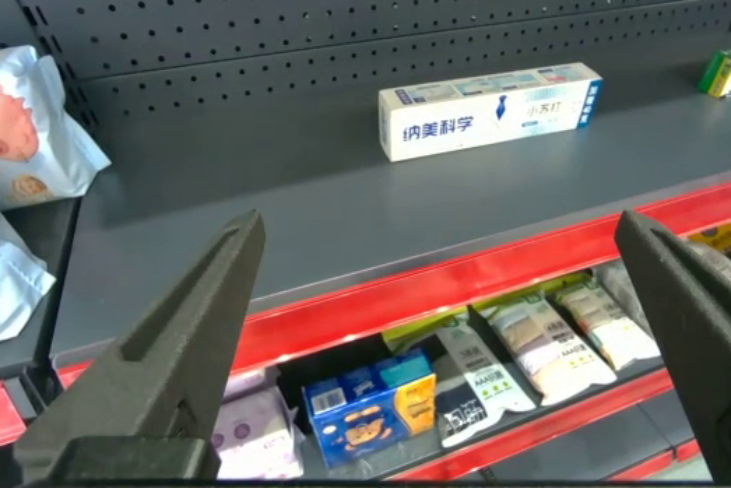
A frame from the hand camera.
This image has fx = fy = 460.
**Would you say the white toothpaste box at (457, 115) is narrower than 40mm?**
No

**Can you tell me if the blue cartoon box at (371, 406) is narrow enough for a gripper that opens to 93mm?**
No

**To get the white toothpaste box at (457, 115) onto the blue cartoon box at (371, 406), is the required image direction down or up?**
Down

